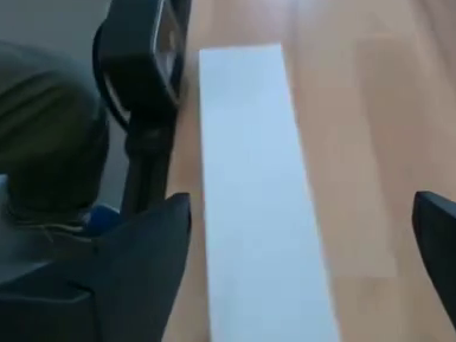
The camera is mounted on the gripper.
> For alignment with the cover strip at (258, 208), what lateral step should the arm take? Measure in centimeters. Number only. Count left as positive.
2.2
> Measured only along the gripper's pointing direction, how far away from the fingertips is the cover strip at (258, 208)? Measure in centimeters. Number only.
8.1
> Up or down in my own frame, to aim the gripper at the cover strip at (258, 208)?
down
